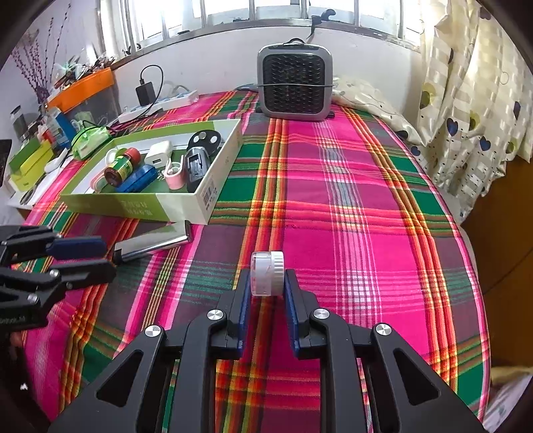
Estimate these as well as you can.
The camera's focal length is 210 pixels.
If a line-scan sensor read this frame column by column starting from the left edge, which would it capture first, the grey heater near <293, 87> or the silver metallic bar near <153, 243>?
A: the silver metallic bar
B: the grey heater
A
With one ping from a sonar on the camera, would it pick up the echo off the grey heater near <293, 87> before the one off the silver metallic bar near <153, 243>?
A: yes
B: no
B
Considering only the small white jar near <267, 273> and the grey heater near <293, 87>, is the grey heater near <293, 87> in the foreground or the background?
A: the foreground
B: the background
B
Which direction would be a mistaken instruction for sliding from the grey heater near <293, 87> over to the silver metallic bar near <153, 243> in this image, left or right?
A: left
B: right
B
